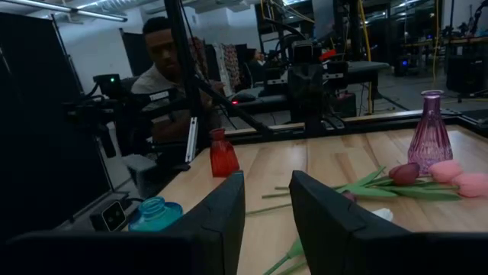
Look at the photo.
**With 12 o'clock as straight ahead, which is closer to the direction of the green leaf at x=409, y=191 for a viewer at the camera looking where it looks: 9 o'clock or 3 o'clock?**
3 o'clock

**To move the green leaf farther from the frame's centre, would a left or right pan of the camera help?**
Left

